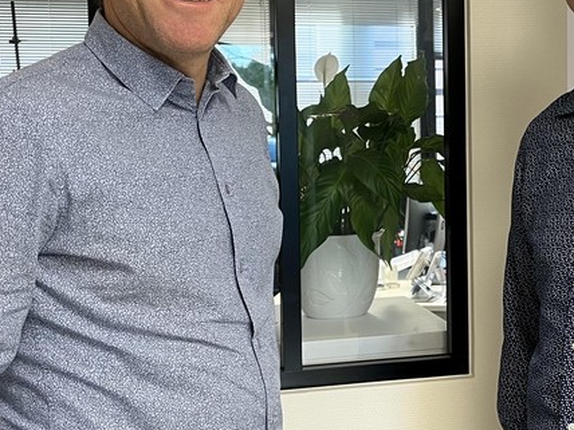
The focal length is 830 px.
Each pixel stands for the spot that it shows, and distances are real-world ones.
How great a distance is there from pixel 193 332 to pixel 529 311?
680mm

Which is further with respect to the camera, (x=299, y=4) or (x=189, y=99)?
(x=299, y=4)

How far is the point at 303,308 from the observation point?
91.0 inches

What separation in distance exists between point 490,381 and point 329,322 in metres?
0.47

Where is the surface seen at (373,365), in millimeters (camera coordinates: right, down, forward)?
(235, 401, 2243)

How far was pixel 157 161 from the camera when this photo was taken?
122 cm

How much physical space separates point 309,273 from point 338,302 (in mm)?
117

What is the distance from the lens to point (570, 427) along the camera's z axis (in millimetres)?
1288

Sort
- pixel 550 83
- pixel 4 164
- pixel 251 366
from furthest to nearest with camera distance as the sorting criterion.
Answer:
1. pixel 550 83
2. pixel 251 366
3. pixel 4 164

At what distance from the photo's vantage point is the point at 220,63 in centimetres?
136

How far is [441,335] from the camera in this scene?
7.61 feet

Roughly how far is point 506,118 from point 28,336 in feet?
4.59

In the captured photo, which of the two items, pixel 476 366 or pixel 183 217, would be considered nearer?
pixel 183 217

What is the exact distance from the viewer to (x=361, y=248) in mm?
2317

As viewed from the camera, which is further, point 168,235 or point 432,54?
point 432,54

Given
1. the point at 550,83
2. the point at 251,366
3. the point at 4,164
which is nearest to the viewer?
the point at 4,164

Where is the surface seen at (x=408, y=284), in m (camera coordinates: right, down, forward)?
(0.34, 0.20, 2.34)

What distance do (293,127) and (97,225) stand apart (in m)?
1.13

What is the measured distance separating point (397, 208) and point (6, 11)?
4.29ft

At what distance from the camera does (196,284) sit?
4.00 ft

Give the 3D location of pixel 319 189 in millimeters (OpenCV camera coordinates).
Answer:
(92, -70, 2268)

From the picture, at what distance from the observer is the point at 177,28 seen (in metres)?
1.19

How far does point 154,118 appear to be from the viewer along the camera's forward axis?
124cm
